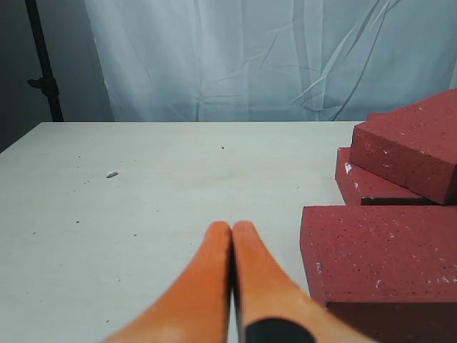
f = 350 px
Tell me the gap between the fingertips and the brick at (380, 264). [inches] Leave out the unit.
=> 9
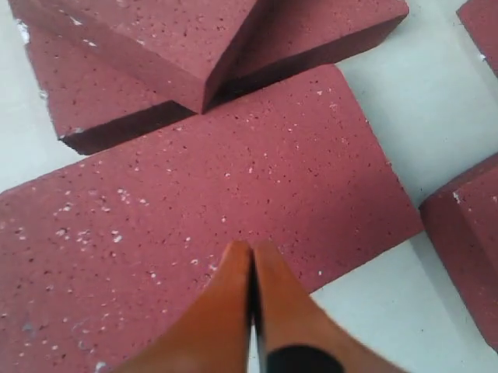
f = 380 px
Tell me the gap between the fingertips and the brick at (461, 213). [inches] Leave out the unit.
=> 6
